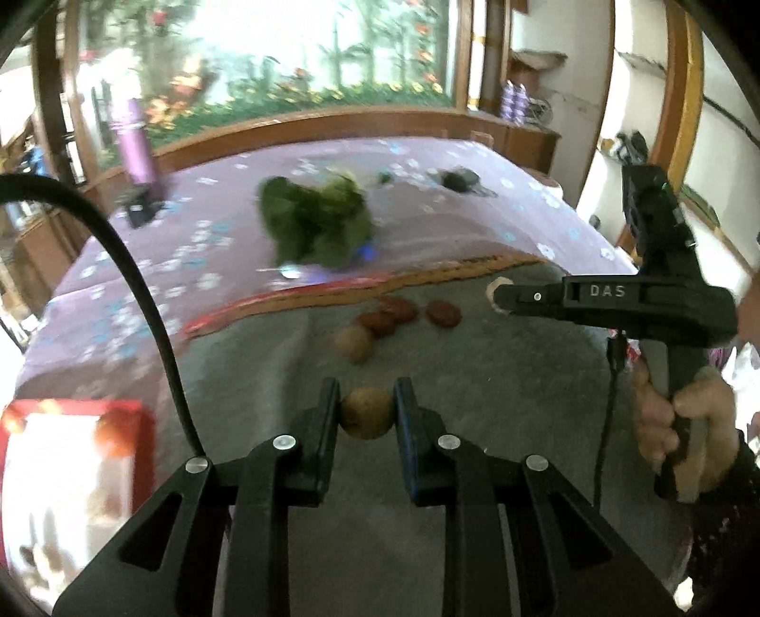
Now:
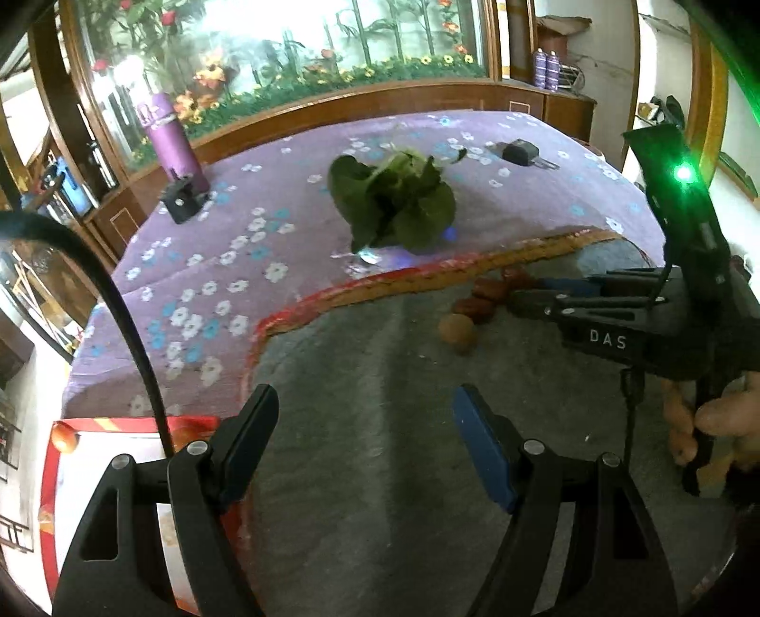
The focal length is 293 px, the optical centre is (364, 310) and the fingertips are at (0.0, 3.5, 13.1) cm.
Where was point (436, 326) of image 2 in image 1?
[336, 338]
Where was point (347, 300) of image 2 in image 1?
[260, 310]
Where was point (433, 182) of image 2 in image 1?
[355, 207]
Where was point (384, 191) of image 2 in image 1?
[307, 213]
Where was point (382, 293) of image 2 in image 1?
[292, 305]
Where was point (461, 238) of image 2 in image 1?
[380, 258]
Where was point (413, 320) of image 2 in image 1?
[316, 331]
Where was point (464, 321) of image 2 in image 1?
[363, 334]
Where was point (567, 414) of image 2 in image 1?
[464, 428]
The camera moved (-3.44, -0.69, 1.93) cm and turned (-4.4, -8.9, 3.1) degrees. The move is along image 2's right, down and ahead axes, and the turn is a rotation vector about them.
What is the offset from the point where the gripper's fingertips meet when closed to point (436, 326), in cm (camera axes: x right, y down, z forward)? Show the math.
Same point in image 1: (336, 338)
Lens distortion: small
Without the rotation = (336, 338) rotated by (4.4, 8.9, -3.1) degrees = (383, 316)
Shift in x = 383 − 436 = -53 px
Pixels from centre = 383 − 364 = 19 px
Depth = (focal length × move right − pixels from centre × move ahead) ÷ shift = (293 × (-3.44) − 19 × 1.93) ÷ (-53) = (-1007.92 − 36.67) ÷ (-53) = -1044.59 ÷ (-53) = 19.7 cm
Right of the camera = (x − centre x) × depth ÷ focal length = (436 − 364) × 19.7 ÷ 293 = 4.8 cm
Down from the camera = (y − centre y) × depth ÷ focal length = (326 − 310) × 19.7 ÷ 293 = 1.1 cm
Offset = (right, down, depth) − fingertips = (4.8, 1.1, 19.7) − (0.0, 3.5, 13.1) = (4.8, -2.4, 6.6) cm
Between the fingers? no
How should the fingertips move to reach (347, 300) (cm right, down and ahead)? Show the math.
Same point in image 1: (260, 310)
Lens distortion: too large to triangulate
Depth ≈ 21.1 cm
Right of the camera = (x − centre x) × depth ÷ focal length = (347 − 364) × 21.1 ÷ 293 = -1.2 cm
Down from the camera = (y − centre y) × depth ÷ focal length = (300 − 310) × 21.1 ÷ 293 = -0.7 cm
Offset = (right, down, depth) − fingertips = (-1.2, -0.7, 21.1) − (0.0, 3.5, 13.1) = (-1.2, -4.2, 8.0) cm
Between the fingers? no
